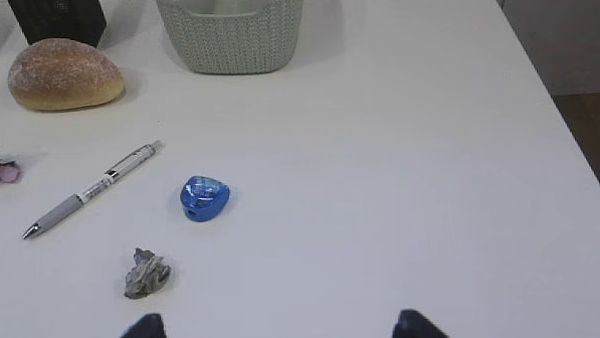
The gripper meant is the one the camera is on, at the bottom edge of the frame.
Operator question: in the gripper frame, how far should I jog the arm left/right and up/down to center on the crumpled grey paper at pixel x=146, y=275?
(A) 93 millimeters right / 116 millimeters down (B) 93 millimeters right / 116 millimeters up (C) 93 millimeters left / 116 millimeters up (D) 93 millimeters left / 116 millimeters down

D

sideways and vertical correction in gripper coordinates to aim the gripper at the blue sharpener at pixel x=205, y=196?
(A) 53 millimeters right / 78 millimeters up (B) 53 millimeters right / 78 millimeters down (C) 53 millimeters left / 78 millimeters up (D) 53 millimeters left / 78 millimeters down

D

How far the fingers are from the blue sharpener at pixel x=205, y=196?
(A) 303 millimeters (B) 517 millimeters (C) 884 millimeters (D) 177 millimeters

A

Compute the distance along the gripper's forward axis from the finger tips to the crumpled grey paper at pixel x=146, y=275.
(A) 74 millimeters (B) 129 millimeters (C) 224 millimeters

C

